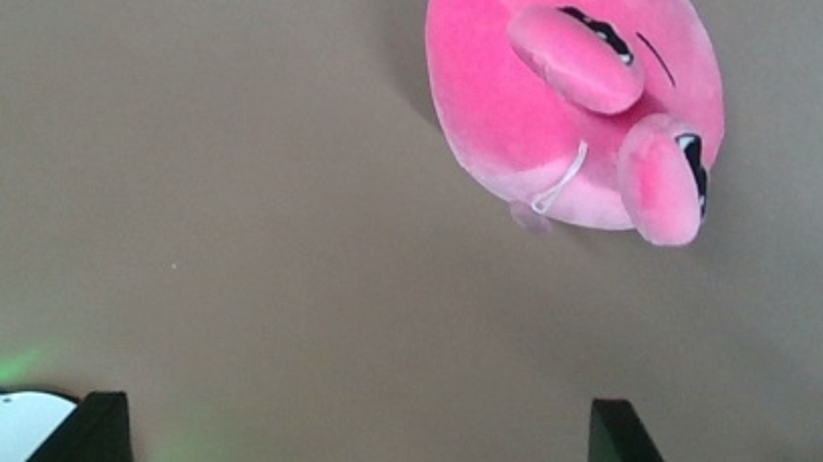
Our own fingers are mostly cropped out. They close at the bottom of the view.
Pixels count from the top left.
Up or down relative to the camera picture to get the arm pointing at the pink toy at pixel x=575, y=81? up
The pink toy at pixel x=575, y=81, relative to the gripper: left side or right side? right
